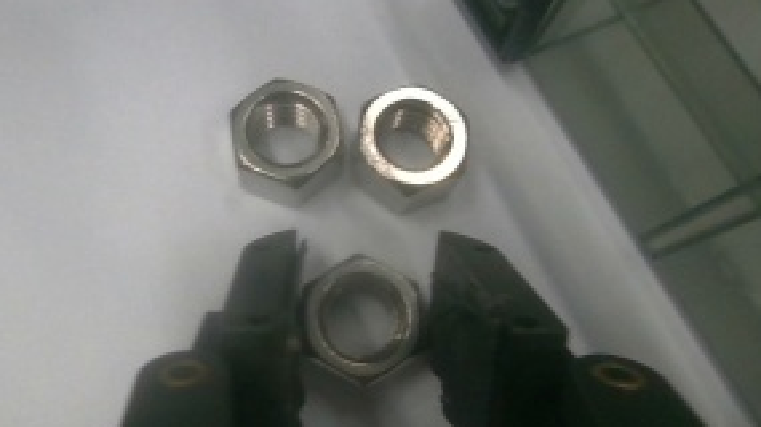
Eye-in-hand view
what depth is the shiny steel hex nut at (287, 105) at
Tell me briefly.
0.112 metres, roughly.
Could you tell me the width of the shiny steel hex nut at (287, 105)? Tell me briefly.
I'd put it at 0.020 metres.
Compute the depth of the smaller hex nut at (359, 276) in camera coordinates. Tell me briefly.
The depth is 0.092 metres.
